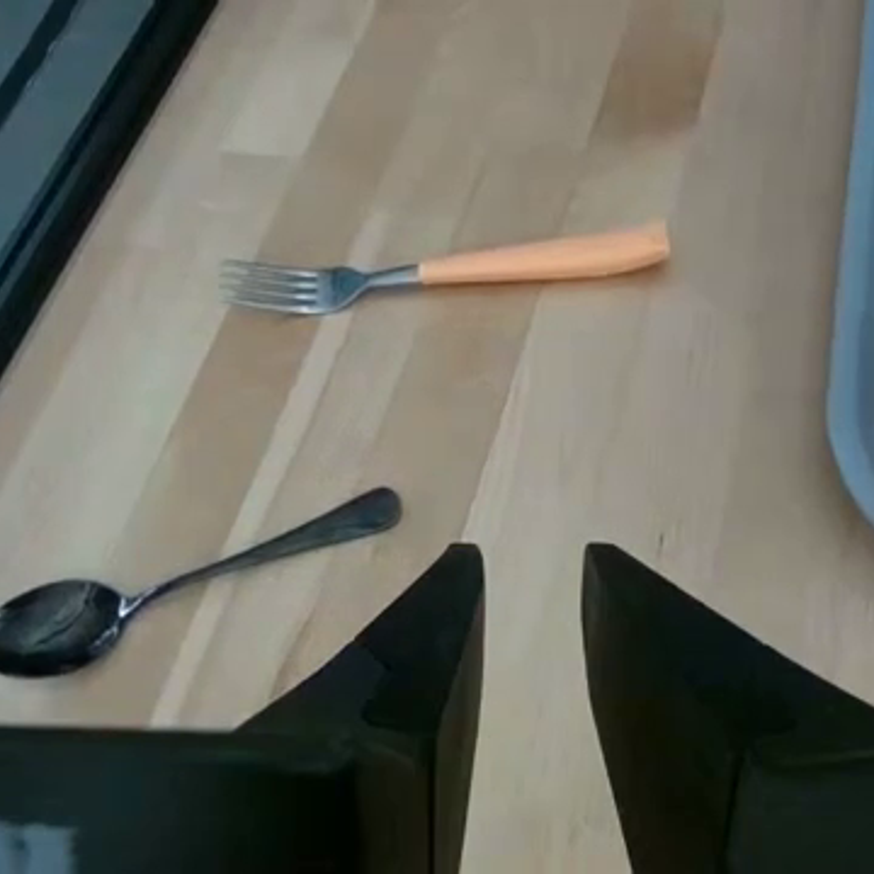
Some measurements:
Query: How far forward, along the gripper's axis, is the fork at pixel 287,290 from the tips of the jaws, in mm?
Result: 283
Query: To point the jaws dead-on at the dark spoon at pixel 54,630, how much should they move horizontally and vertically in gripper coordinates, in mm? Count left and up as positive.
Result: [168, -116]
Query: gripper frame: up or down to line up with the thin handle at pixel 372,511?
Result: down
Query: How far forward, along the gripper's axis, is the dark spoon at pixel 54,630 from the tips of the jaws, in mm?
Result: 165
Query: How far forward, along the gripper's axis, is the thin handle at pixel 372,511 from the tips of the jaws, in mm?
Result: 198
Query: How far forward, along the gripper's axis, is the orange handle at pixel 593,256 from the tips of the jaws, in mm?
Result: 259
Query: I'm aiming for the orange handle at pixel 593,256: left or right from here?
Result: right
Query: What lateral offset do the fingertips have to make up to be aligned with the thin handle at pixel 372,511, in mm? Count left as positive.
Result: 46
